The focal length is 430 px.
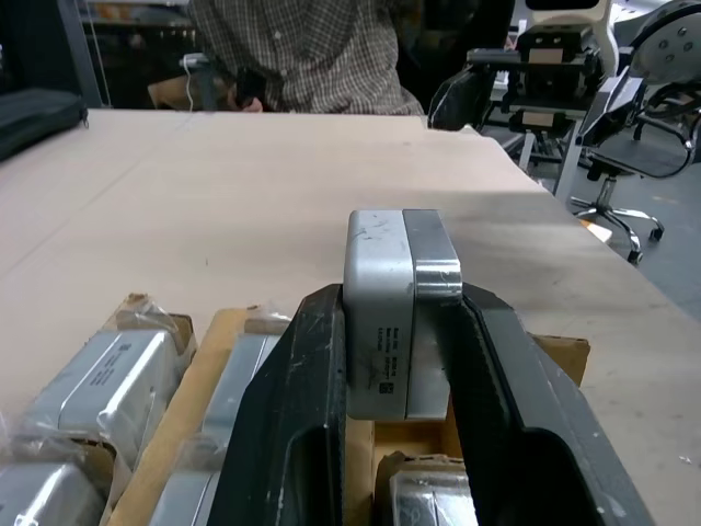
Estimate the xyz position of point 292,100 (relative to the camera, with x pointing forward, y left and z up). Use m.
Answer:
(1.088, 0.150, 0.416)

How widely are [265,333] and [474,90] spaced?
0.194 metres

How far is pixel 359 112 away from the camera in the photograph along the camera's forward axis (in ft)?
3.325

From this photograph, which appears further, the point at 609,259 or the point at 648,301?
the point at 609,259

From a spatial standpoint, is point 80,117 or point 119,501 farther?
point 80,117

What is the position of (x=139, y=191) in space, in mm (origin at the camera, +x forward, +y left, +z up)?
(367, 183, 62)

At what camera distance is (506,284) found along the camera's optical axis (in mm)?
254

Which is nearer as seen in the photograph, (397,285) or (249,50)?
(397,285)

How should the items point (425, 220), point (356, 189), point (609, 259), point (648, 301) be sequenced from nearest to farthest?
point (425, 220)
point (648, 301)
point (609, 259)
point (356, 189)

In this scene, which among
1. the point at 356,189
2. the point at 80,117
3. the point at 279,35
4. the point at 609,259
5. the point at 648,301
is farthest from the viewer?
the point at 279,35

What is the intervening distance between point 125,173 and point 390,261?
1.313ft

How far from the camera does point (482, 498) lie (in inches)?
2.66

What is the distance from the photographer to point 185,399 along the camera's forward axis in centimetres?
12.8

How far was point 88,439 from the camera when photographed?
108 mm

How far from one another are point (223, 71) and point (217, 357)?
4.156 ft

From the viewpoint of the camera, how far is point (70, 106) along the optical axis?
0.505 m

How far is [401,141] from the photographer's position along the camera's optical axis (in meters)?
0.508

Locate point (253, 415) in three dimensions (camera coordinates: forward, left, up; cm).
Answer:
(6.2, 1.4, -2.2)

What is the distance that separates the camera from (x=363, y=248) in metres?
0.092

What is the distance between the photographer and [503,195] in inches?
14.80

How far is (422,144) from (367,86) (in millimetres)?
643

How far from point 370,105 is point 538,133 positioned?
80.7 cm

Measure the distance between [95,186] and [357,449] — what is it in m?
0.372
